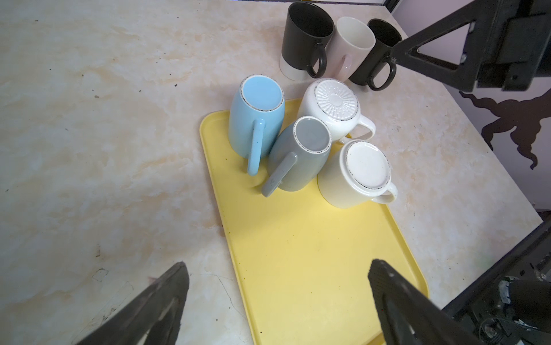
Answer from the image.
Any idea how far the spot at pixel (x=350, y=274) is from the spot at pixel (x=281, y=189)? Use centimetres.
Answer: roughly 15.8 cm
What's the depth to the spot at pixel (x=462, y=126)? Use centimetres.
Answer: roughly 49.9 cm
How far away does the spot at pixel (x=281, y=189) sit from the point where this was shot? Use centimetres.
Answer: roughly 31.2 cm
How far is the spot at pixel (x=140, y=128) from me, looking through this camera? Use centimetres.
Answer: roughly 29.8 cm
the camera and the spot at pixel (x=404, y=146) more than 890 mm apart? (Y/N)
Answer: N
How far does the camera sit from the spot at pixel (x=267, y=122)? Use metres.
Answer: roughly 0.245 m
